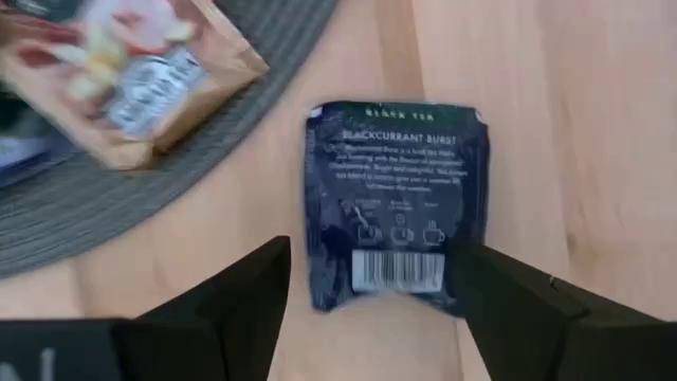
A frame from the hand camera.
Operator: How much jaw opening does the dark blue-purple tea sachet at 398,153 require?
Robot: Approximately 6 centimetres
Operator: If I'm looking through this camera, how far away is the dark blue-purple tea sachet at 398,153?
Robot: Approximately 12 centimetres
